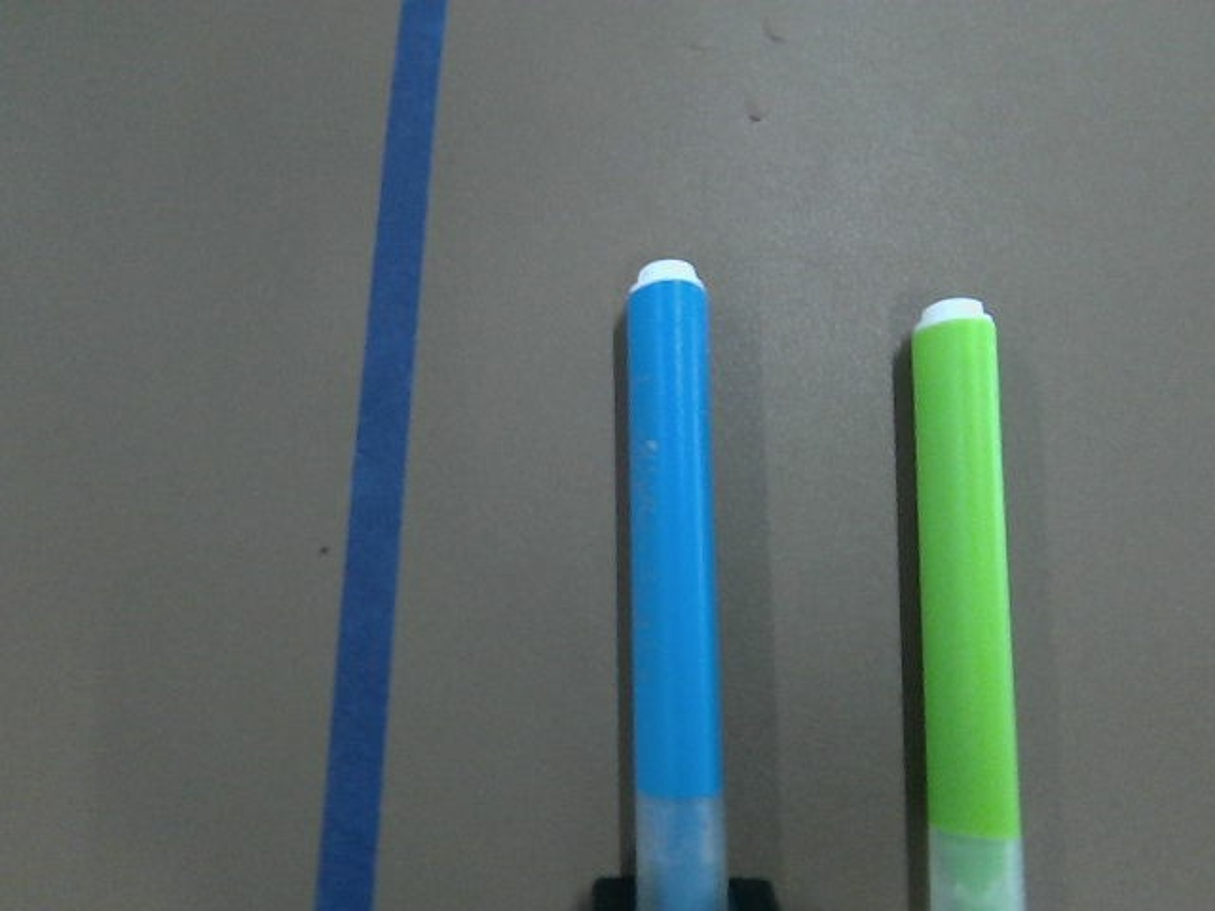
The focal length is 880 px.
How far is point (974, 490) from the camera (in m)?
0.16
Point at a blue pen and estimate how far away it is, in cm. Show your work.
Pixel: (676, 703)
Edges: (633, 586), (715, 585)
Apparent span = √((715 - 633)² + (586 - 585)²) = 82 px
True span ≈ 1.4 cm
Distance = focal length · true span / apparent span = 880 · 1.4 / 82 = 15.0 cm
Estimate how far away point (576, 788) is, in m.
0.16
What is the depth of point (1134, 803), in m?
0.16
